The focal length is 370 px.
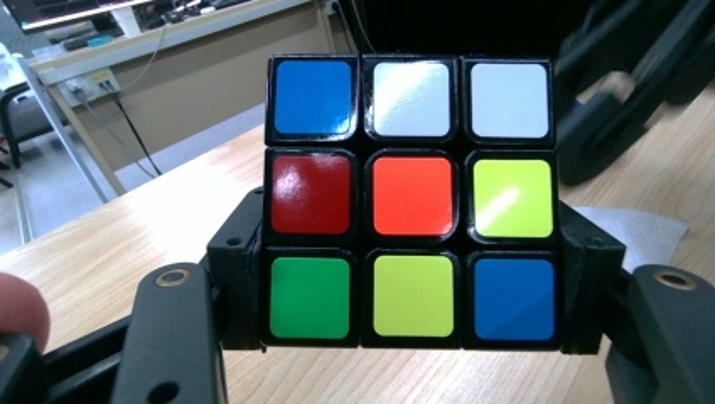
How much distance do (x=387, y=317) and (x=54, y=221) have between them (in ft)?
7.69

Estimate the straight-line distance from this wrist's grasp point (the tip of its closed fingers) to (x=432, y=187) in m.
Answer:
0.04

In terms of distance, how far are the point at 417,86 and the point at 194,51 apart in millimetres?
1623

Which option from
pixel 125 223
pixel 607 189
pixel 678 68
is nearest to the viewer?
pixel 678 68

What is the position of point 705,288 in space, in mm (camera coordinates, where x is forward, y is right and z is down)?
(61, 58, 15)

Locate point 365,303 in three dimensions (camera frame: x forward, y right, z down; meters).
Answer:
(0.070, 0.002, 0.019)

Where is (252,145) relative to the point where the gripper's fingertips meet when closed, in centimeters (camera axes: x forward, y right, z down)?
(35.9, -14.5, -7.5)

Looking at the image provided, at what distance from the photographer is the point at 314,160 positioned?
0.243ft

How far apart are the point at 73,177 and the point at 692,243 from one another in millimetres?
2911

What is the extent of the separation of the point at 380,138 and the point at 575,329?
0.05 metres

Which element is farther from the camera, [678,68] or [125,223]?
[125,223]

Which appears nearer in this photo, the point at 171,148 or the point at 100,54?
the point at 100,54

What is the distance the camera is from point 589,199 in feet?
0.85

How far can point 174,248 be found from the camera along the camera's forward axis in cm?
31.7

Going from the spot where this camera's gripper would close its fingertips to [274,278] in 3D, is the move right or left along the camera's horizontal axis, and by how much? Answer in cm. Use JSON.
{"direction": "left", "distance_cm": 2.6}

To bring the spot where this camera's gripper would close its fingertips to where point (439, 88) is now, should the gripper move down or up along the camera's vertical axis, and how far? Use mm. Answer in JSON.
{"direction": "up", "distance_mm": 25}

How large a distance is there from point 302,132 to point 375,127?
0.048ft

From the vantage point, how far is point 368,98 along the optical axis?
75 millimetres

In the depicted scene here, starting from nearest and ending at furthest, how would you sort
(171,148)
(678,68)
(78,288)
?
(678,68) → (78,288) → (171,148)

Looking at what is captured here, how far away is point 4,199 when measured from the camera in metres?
2.27

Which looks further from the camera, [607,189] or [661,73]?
[607,189]

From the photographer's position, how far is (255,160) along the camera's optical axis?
16.97 inches

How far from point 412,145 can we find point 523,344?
4.4 centimetres

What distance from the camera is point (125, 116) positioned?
1.32m

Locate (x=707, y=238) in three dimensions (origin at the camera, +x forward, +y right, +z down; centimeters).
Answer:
(21.3, 20.6, 2.1)

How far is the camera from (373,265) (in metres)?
0.07

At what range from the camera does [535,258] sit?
0.07 meters
